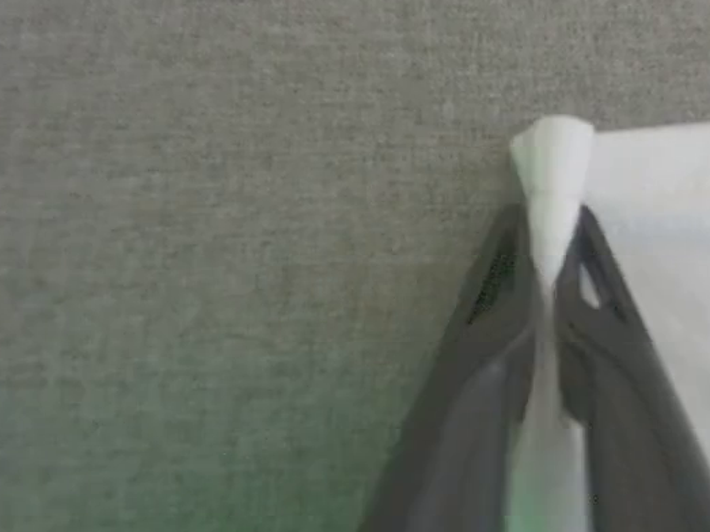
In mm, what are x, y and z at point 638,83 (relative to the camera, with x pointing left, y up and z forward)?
(-44, 29, 97)

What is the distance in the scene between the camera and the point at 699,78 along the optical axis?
95 millimetres

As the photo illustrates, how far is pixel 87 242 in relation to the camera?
10.7 centimetres

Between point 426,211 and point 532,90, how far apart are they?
0.03m

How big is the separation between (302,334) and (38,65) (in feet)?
0.19

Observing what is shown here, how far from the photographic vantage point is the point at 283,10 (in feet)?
0.34

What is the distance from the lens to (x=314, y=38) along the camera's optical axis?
104 mm

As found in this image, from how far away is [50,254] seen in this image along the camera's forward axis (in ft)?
0.35

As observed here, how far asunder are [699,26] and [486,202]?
47 millimetres

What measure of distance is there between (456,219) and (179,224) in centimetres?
4.0

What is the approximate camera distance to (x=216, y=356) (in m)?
0.10

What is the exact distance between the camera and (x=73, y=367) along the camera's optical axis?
106mm

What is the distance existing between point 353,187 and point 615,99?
0.04 meters

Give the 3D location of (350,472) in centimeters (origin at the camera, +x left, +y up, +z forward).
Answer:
(0.0, -2.8, 9.9)

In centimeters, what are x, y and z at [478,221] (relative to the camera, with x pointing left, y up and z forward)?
(-1.8, 0.6, 9.7)

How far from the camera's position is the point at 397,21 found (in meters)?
0.10

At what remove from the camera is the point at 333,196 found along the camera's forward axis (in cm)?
10.2
